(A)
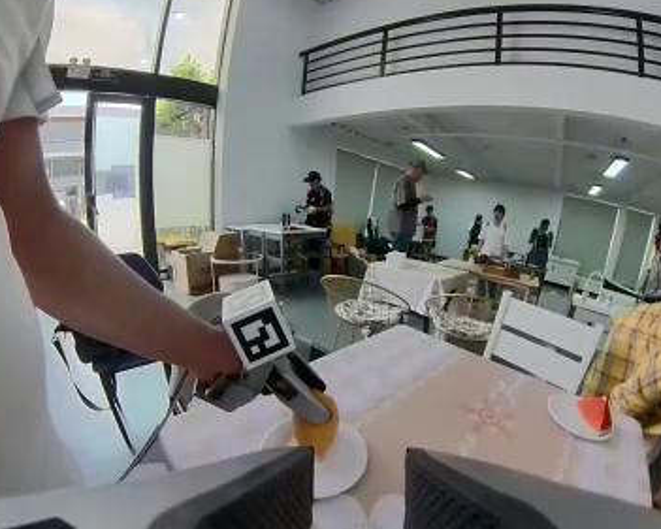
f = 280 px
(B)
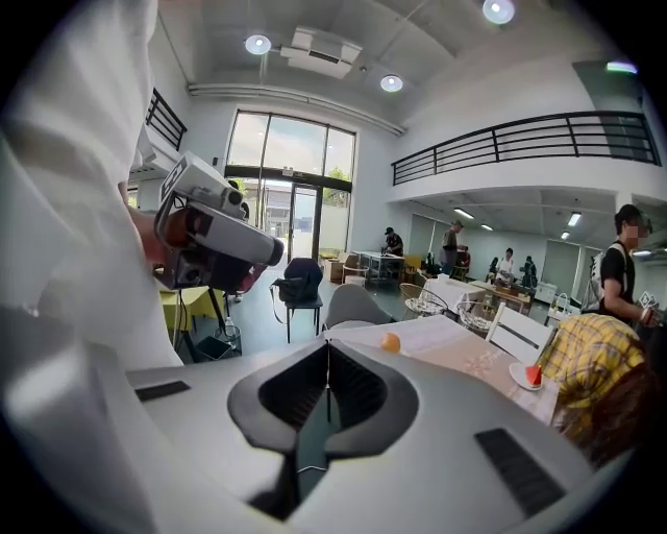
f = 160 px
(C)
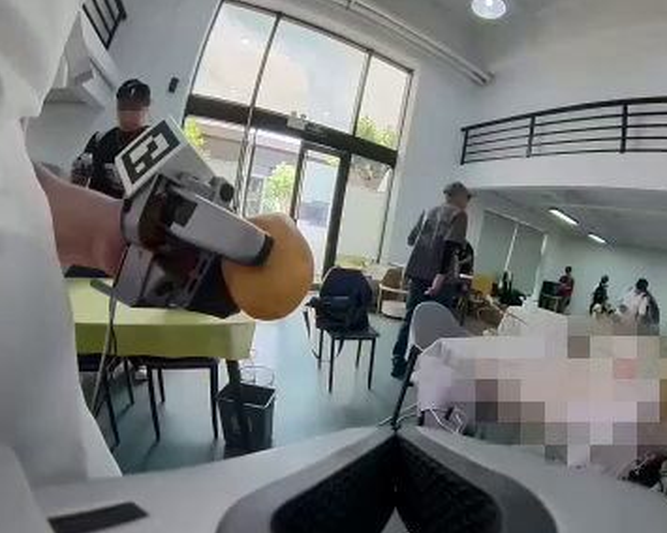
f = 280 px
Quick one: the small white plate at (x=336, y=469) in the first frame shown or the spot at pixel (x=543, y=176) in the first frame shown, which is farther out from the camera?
The spot at pixel (x=543, y=176) in the first frame shown

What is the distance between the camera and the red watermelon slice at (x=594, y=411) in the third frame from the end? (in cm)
37 centimeters

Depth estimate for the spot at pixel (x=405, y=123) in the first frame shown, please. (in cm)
439 centimeters

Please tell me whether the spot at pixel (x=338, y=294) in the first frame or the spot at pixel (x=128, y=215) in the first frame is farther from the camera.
The spot at pixel (x=128, y=215) in the first frame

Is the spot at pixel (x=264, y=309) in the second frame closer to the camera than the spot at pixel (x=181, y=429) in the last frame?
No

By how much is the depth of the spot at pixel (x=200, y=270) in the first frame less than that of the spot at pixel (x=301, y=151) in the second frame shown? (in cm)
56 centimeters

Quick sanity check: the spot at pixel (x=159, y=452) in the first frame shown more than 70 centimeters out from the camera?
No

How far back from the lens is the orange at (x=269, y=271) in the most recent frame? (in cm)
20 centimeters

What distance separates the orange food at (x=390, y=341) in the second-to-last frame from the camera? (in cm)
47 centimeters

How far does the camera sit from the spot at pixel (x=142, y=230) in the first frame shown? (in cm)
365 centimeters

